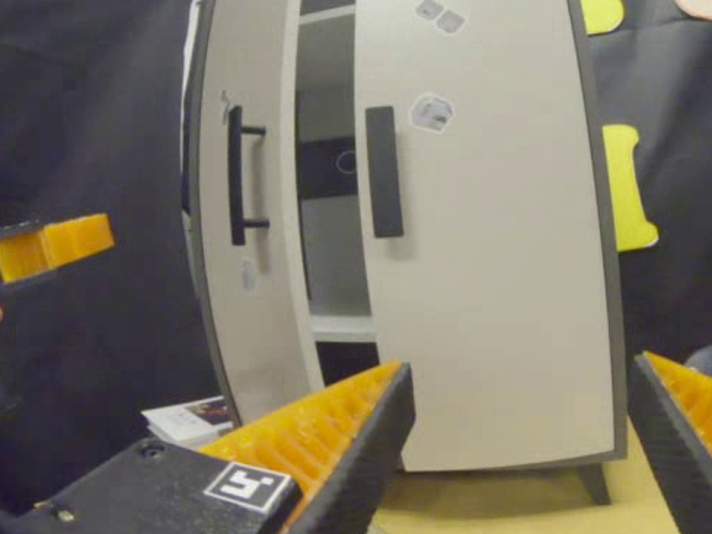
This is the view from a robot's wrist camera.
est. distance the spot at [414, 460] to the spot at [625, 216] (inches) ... 28.9
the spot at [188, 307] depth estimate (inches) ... 47.5
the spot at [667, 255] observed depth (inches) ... 34.1
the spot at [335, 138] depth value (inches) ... 34.1
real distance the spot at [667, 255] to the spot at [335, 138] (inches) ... 30.4
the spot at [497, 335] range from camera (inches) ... 18.8
